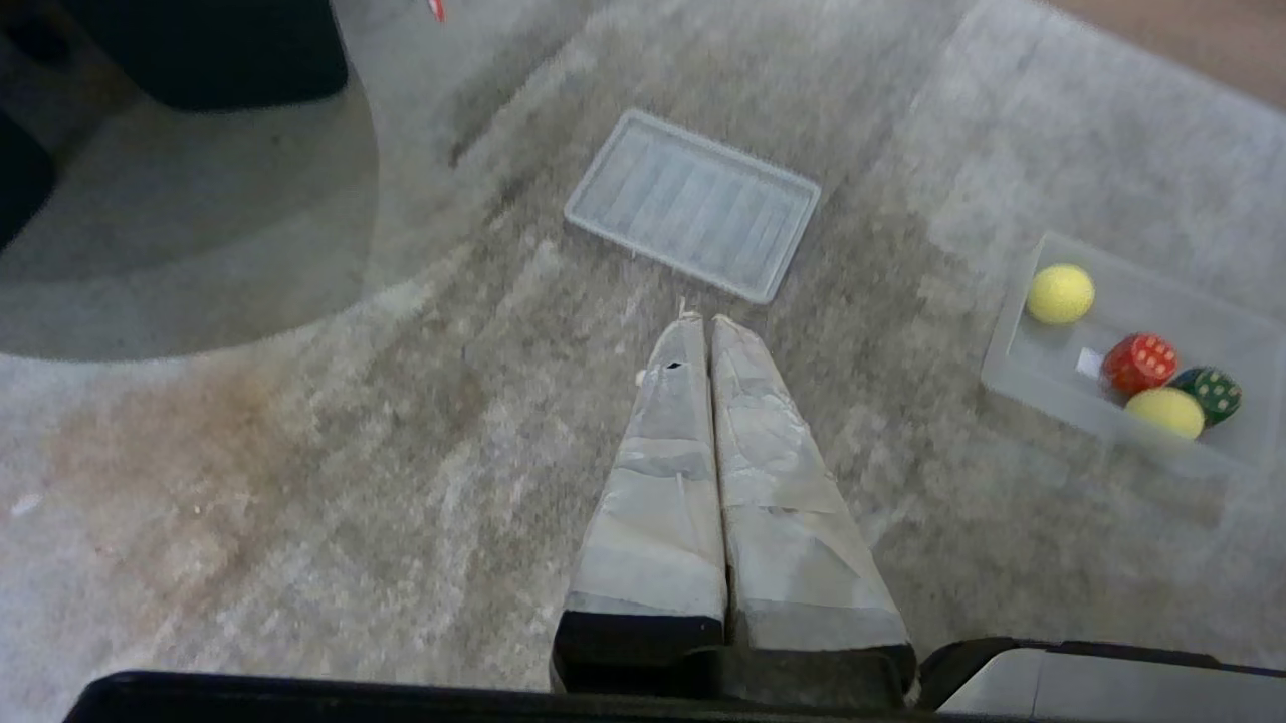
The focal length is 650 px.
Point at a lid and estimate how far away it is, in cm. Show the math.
Position in the image: (694, 205)
Opposite edges: (593, 160), (796, 247)
Size in the image = √((796 − 593)² + (247 − 160)²) = 221 px
True size ≈ 27.3 cm
Distance from the camera = focal length × true size ÷ size in the image = 650 × 27.3 ÷ 221 = 80.3 cm
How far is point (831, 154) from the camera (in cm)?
83.1
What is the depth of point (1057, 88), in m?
0.882
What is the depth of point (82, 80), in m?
0.831
